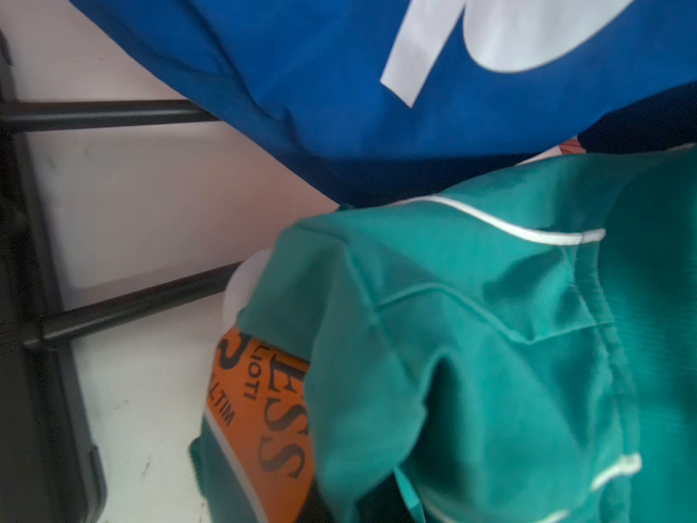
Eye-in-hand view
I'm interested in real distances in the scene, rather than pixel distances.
* **dist pixel (200,93) to pixel (676,390):** 26.8cm
* **pixel (608,215) z-depth:** 14.8cm
* **pixel (183,66) camera range:** 16.5cm
* **pixel (676,390)-pixel (3,473) closer to camera:** Pixel (676,390)
